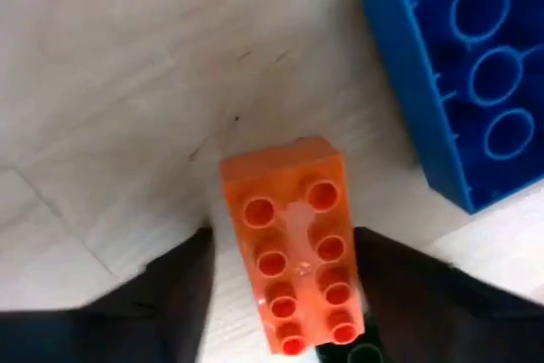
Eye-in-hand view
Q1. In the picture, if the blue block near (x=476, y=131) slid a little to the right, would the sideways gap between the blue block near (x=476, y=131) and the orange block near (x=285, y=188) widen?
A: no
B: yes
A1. B

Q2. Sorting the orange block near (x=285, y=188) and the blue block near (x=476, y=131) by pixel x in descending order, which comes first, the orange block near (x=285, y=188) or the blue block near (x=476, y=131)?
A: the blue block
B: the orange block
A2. A

